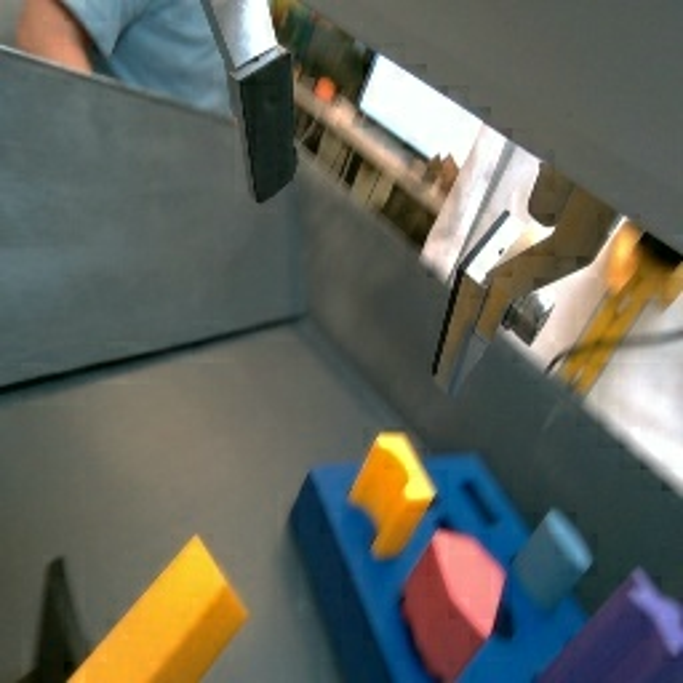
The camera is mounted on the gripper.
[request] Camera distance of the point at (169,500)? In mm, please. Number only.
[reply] 325
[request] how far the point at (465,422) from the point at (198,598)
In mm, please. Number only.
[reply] 426
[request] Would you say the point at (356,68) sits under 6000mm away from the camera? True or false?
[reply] true
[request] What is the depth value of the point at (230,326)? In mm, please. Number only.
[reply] 500
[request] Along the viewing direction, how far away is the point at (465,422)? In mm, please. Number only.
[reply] 516
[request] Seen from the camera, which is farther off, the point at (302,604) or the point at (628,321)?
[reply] point at (628,321)
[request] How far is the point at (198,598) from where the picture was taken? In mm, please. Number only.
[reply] 146
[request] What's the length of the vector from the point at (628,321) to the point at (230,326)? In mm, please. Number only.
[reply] 466
